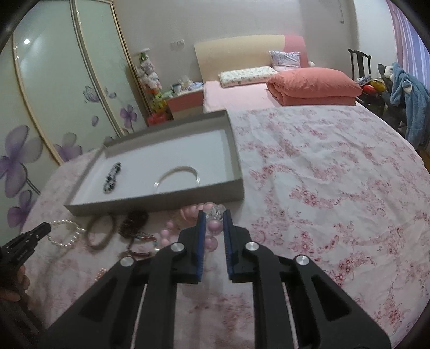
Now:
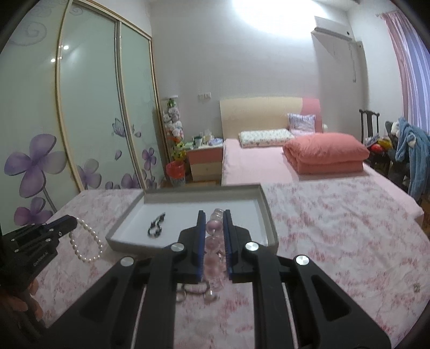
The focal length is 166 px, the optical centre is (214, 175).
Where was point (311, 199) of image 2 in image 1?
[295, 124]
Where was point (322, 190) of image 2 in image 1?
[308, 115]
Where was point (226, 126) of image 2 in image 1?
[204, 69]
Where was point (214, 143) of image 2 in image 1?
[194, 87]
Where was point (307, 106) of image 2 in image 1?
[290, 43]
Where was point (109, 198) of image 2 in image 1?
[78, 164]
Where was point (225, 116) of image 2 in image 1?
[201, 59]
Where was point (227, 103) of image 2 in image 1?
[202, 46]
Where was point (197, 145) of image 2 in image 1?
[176, 92]
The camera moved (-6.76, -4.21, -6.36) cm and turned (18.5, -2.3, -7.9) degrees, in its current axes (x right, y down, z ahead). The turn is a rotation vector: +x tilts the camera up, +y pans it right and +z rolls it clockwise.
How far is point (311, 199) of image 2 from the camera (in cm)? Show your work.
Same point in image 1: (295, 124)
Lens distortion: too large to triangulate
Depth by eye ≈ 36.2 cm
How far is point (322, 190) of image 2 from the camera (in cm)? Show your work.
Same point in image 1: (308, 115)
Lens distortion: too large to triangulate
Depth by eye ≈ 39.1 cm
